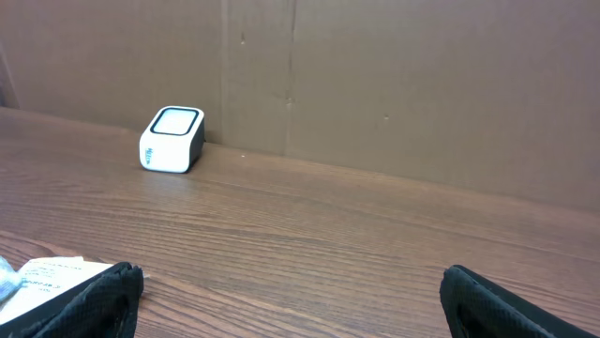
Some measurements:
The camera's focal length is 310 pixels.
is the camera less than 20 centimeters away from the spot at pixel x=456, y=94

no

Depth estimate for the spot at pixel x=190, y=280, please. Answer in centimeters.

About 33.0 centimeters.

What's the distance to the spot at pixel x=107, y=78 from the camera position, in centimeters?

Looks like 70.5 centimeters.

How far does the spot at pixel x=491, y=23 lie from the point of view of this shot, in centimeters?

48.8 centimeters, roughly.

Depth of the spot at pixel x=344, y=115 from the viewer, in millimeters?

605 millimeters from the camera.

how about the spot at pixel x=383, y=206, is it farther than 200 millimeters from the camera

yes

